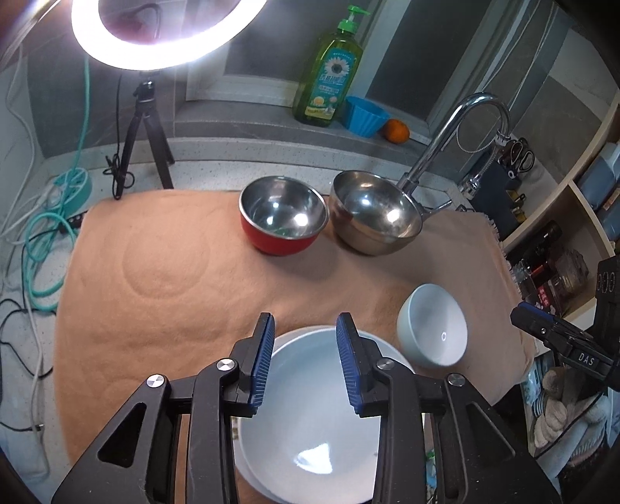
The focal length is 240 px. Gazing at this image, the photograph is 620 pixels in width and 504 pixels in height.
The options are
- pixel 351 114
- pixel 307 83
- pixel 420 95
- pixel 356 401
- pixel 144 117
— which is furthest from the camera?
pixel 420 95

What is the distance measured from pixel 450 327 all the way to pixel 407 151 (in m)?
0.462

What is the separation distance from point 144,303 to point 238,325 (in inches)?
4.38

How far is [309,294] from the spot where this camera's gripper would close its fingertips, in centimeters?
15.4

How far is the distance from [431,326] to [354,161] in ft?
1.293

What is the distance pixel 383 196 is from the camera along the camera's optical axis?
1.209 feet

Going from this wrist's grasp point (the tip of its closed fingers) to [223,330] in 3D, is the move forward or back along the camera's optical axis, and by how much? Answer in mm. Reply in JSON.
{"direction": "forward", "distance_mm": 101}

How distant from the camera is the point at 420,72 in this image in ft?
1.496

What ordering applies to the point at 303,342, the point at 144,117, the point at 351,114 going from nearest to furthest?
the point at 303,342 → the point at 144,117 → the point at 351,114

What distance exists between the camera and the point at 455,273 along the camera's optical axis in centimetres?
40.1

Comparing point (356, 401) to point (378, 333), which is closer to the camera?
point (356, 401)

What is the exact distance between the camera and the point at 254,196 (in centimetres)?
29.5

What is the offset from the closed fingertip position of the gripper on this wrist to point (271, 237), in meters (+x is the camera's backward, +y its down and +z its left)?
(-0.119, -0.056, 0.036)

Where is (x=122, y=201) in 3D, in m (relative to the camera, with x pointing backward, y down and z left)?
(-0.272, -0.083, 0.274)

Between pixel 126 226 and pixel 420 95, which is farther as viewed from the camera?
pixel 420 95

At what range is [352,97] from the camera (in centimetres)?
47.5

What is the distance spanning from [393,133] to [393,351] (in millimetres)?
509

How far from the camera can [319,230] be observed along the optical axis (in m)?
0.271

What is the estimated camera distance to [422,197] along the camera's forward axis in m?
0.587

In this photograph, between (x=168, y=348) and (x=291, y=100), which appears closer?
(x=168, y=348)

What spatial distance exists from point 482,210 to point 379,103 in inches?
17.33

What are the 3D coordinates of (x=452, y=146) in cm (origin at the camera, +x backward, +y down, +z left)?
(-62.2, -36.8, -48.4)

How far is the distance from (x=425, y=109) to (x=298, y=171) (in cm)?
51.1

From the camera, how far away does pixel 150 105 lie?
0.718 ft

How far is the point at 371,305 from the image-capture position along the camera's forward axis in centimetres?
30.1

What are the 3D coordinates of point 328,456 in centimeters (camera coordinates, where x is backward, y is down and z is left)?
(-17.4, 19.7, -2.2)

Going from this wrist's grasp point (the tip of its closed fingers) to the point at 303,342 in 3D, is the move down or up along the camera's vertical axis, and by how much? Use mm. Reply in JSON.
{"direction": "down", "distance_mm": 40}
